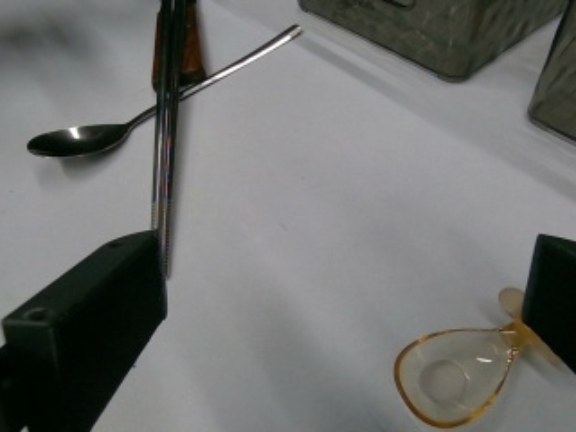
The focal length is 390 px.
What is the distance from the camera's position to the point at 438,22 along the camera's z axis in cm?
19.8

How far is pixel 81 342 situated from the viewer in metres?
0.06

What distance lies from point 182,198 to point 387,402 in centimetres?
13.1

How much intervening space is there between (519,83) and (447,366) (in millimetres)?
161

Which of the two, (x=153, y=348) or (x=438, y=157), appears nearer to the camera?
(x=153, y=348)

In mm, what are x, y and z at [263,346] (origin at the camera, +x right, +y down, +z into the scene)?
(-9, 48, 145)

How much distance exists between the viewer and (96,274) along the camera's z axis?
69 mm

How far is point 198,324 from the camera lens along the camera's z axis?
155mm

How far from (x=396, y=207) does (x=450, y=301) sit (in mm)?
47

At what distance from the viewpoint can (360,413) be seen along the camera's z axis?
12.6 centimetres

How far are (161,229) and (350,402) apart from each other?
11.3 cm

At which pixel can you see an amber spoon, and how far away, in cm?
(449,378), 12.7 cm

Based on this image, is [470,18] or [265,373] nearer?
[265,373]

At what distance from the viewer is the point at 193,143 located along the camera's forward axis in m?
0.22

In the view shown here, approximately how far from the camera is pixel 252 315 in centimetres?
15.3

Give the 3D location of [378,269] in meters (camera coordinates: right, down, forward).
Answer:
(0.037, 0.021, 0.156)

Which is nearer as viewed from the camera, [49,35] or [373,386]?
[373,386]

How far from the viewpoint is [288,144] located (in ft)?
0.68
